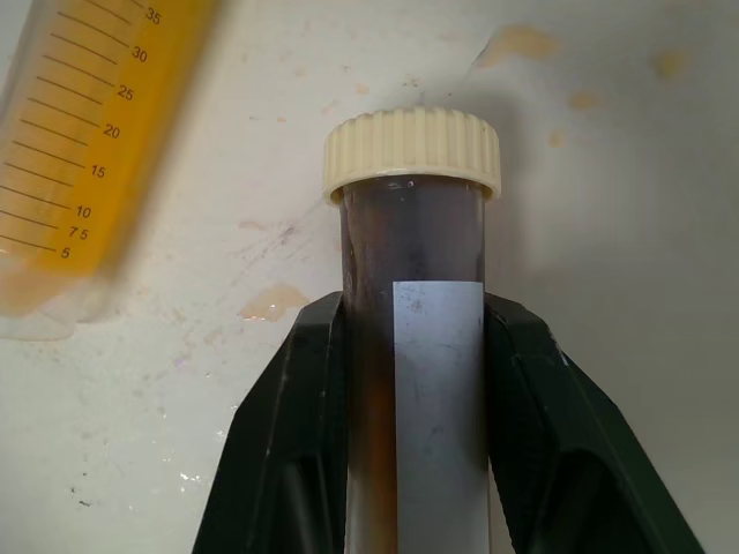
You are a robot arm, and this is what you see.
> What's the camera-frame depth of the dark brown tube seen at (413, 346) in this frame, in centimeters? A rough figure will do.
I'd estimate 7 centimeters.
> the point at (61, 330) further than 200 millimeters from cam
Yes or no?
no
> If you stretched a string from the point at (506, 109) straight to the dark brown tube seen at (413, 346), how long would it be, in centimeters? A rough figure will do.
It's about 7 centimeters.
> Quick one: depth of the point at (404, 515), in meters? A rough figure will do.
0.07 meters.
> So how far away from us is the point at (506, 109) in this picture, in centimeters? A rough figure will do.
Maybe 11 centimeters.
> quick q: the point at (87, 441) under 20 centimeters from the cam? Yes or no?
yes
